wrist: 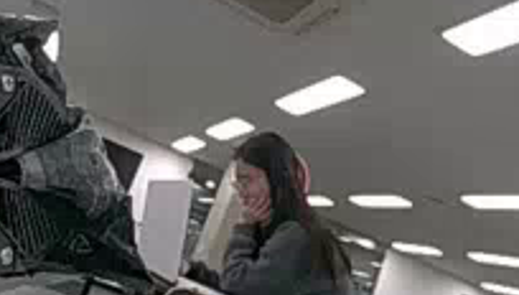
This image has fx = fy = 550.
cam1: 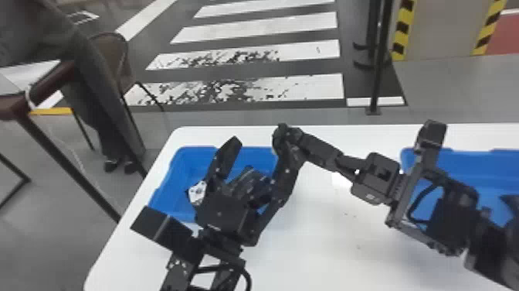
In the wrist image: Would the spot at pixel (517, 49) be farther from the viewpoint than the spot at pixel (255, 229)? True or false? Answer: True.
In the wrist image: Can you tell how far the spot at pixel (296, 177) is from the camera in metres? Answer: Approx. 1.65m.
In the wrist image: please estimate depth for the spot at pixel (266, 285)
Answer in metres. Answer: Approx. 1.51m.
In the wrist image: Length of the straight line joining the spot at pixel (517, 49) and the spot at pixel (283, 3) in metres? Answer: Approx. 1.42m.
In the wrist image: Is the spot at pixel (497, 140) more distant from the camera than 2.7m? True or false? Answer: True.
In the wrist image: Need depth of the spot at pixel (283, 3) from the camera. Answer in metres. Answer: Approx. 3.58m.
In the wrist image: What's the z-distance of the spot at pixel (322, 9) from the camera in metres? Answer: Approx. 3.49m.
